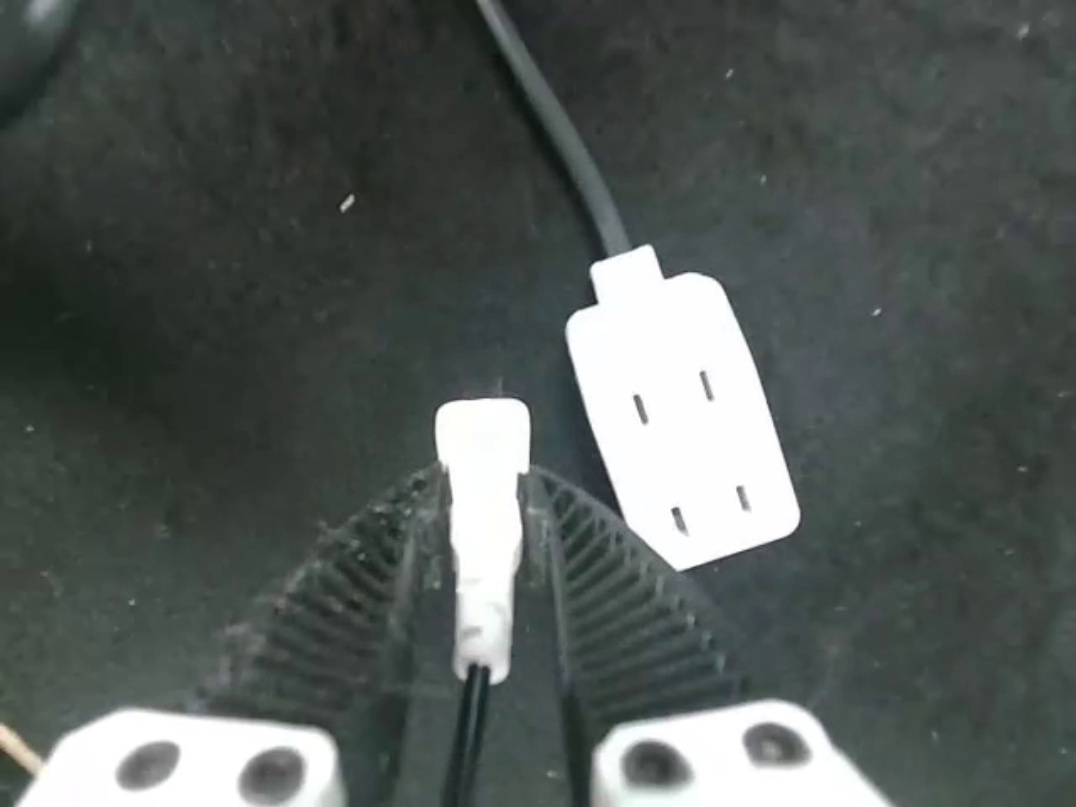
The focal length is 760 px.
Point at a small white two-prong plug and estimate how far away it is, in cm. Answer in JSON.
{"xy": [479, 441], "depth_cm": 12.8}
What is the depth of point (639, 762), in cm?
7.5
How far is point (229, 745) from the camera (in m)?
0.073
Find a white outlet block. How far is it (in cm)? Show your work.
Position in the image: (681, 412)
Edge pixels: (625, 252), (726, 555)
Apparent span = sqrt((726 - 625)**2 + (555 - 252)**2) = 319 px
Physical span ~ 5.7 cm
Depth = focal length * physical span / apparent span = 760 * 5.7 / 319 = 13.6 cm
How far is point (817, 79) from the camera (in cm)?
13.6
